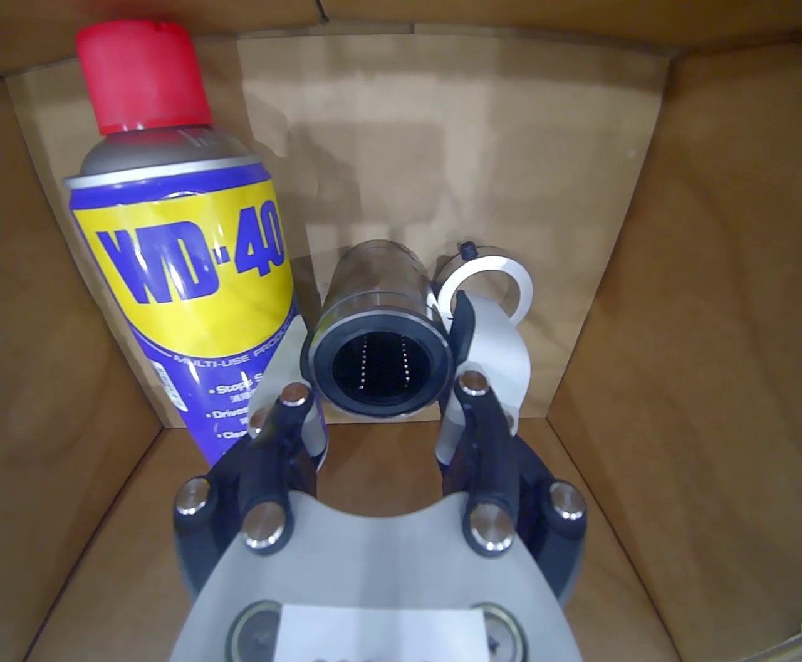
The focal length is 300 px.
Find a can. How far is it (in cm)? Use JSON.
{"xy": [177, 214], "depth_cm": 8.1}
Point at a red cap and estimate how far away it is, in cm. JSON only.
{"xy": [140, 68], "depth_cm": 7.6}
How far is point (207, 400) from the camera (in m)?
0.11
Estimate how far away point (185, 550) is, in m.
0.06
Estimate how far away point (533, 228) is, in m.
0.15
